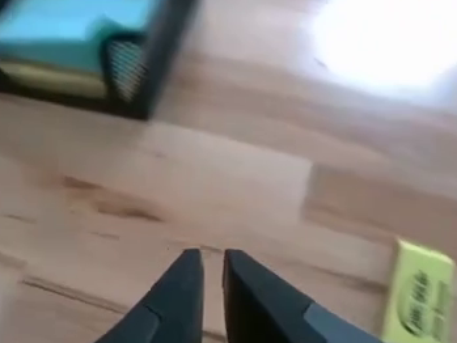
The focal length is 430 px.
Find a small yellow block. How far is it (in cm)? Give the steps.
Pixel: (418, 293)
Edges: (387, 292), (451, 300)
Span in the image = sqrt((451 - 387)^2 + (300 - 292)^2) = 64 px
True span ≈ 2.4 cm
Depth = focal length * true span / span in the image = 430 * 2.4 / 64 = 16.1 cm
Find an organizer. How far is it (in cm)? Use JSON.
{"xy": [142, 54], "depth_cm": 20.1}
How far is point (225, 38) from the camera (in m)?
0.25
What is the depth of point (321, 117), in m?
0.21
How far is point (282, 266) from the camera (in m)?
0.17
